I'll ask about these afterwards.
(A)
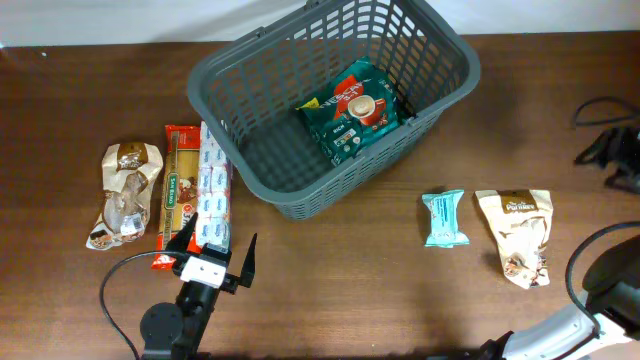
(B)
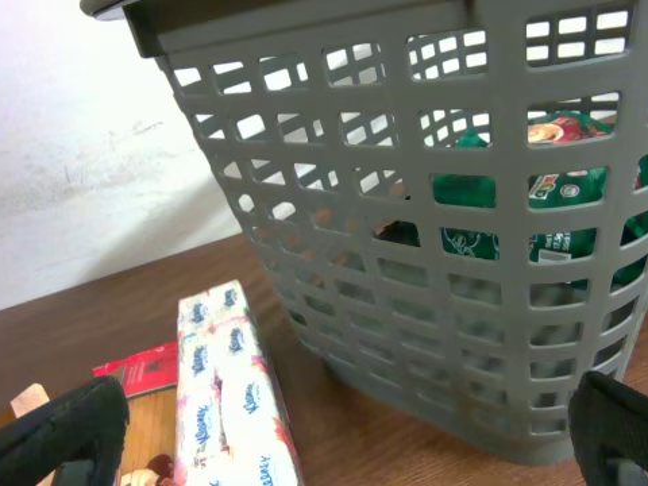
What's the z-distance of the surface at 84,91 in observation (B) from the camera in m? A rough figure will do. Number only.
0.52
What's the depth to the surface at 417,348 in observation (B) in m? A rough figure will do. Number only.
0.22
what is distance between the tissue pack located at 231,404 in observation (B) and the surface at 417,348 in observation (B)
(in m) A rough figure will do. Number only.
0.11
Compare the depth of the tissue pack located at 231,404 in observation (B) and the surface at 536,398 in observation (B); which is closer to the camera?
surface at 536,398 in observation (B)
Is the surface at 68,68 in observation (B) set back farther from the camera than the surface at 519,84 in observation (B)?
Yep.
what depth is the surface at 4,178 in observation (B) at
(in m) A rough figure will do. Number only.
0.54
